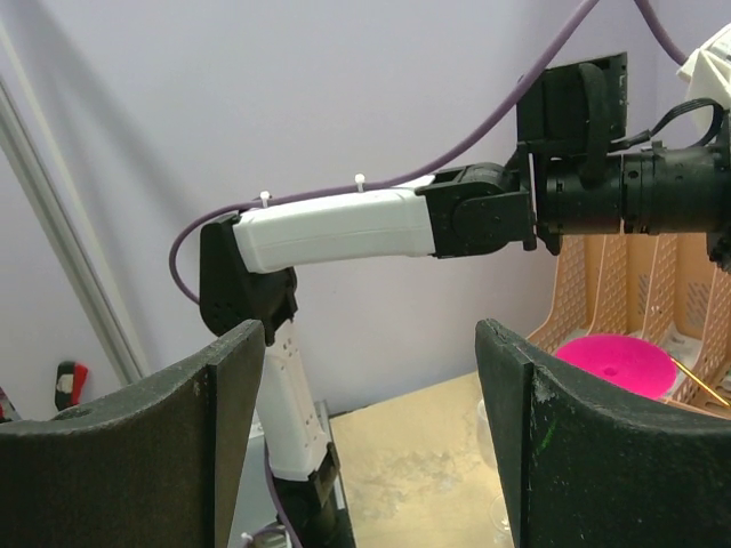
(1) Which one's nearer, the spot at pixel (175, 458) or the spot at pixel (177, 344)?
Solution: the spot at pixel (175, 458)
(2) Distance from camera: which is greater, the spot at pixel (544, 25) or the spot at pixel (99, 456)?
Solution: the spot at pixel (544, 25)
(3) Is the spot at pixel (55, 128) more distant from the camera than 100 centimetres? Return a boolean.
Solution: false
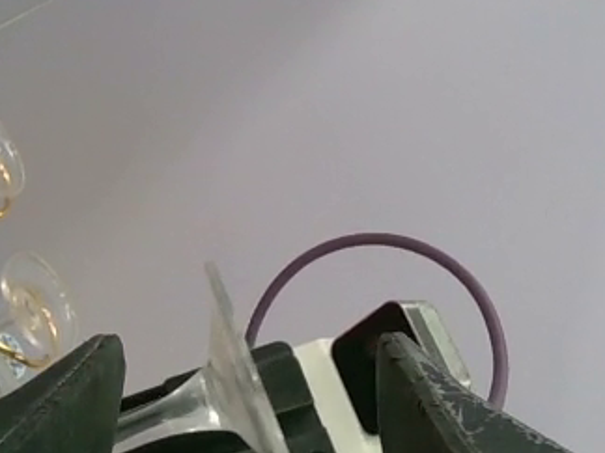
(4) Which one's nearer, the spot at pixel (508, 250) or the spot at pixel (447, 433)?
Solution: the spot at pixel (447, 433)
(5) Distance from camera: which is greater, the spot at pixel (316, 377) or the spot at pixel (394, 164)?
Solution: the spot at pixel (394, 164)
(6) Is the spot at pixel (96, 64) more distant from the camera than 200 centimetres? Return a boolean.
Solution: false
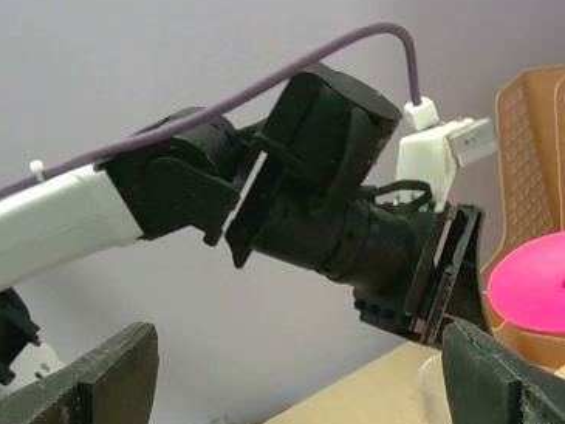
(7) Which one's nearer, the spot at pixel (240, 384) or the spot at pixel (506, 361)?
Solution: the spot at pixel (506, 361)
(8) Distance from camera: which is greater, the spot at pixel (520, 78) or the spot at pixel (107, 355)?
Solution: the spot at pixel (520, 78)
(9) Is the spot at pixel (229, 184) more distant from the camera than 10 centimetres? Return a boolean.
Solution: true
